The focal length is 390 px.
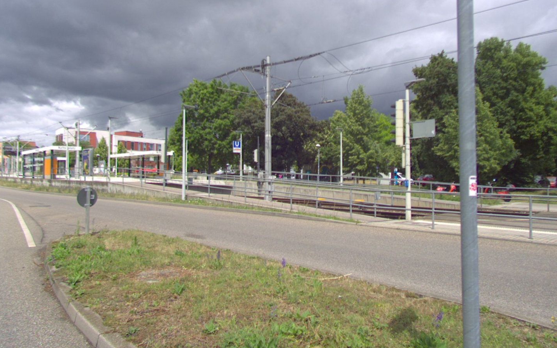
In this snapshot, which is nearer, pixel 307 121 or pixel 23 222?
pixel 23 222

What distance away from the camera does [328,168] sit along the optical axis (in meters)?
49.6

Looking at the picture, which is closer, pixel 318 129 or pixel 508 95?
pixel 508 95

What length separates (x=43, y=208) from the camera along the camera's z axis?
50.0 feet

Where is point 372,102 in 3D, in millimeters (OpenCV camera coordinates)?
(8125, -6052, 33400)

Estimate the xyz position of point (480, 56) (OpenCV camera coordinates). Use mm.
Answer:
(985, -555, 1873)

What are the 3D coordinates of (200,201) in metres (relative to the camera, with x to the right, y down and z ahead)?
(-3.28, 1.12, 16.27)

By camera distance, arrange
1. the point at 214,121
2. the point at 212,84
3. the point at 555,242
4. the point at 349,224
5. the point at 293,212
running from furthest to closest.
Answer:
the point at 212,84 > the point at 214,121 > the point at 293,212 > the point at 349,224 > the point at 555,242

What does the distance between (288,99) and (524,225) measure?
98.5 ft

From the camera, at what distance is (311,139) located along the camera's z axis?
37.7 meters

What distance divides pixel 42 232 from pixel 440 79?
1192 inches

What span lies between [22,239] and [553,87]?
39.5 m

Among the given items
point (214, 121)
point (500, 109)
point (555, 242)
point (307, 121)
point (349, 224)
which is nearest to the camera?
point (555, 242)

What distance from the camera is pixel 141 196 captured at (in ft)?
62.3

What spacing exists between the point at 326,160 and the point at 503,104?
56.7 ft

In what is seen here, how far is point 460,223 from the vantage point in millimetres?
10817

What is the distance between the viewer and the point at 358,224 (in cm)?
1031

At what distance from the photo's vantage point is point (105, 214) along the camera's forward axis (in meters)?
13.1

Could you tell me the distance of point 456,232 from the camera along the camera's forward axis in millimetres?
8832

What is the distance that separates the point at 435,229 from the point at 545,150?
2974cm

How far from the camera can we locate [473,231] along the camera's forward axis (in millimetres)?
9057

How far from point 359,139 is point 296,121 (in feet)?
21.0

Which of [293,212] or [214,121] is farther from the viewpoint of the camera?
[214,121]
